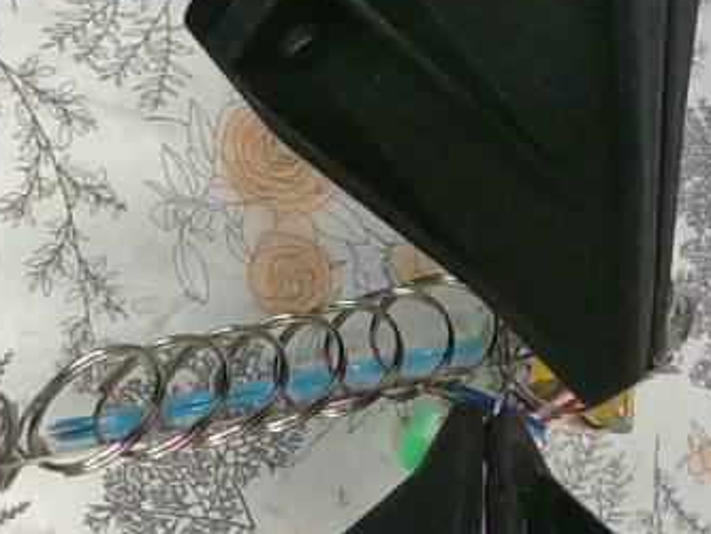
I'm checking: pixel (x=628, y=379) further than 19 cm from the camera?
no

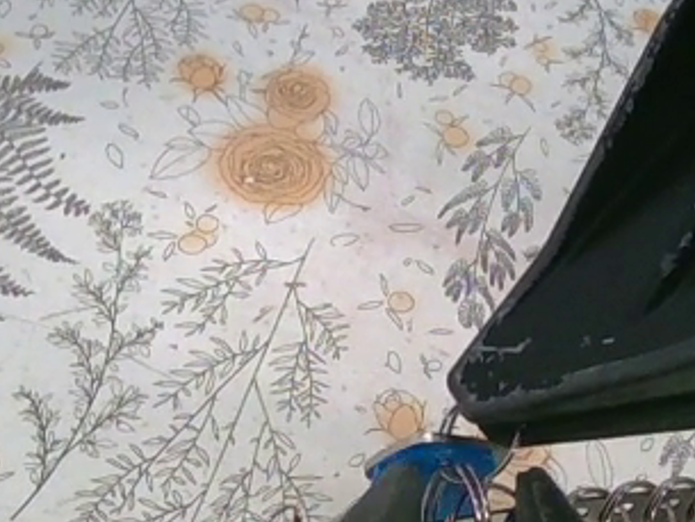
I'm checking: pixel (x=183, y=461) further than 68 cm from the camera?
no

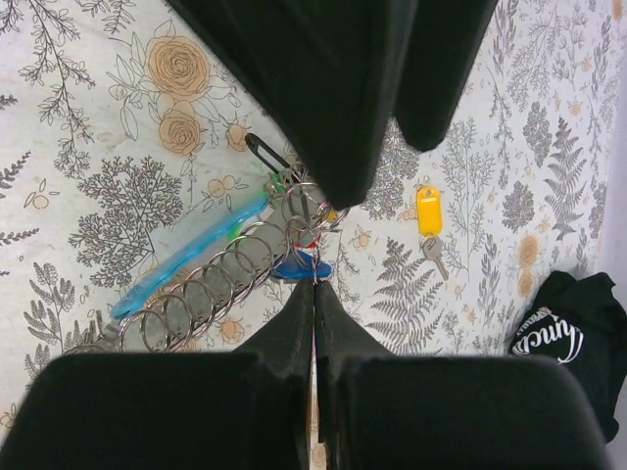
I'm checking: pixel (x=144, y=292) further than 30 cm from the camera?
no

